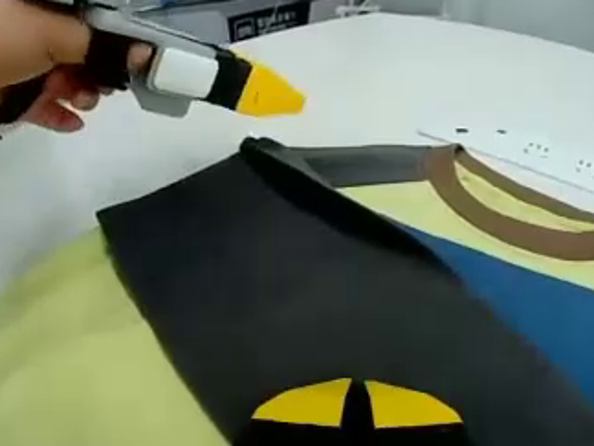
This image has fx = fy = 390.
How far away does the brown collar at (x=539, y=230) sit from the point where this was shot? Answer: ~0.166 m.
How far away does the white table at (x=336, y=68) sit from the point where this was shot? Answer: ~0.432 m.
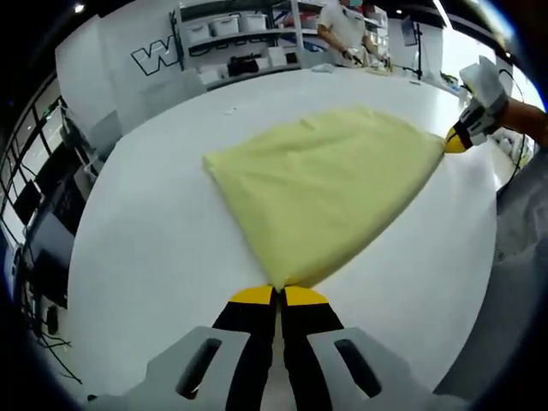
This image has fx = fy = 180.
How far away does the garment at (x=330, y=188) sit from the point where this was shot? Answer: ~0.174 m.
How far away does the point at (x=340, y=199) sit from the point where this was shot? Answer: ~0.164 m.
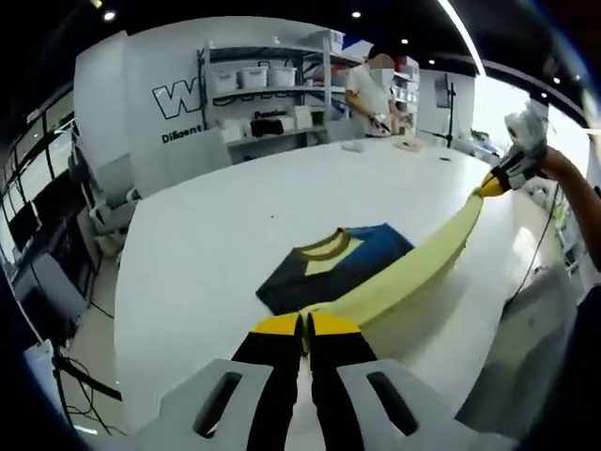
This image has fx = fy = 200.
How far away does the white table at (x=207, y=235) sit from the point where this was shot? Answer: ~0.478 m.
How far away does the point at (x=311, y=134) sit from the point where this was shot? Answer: ~2.864 m.
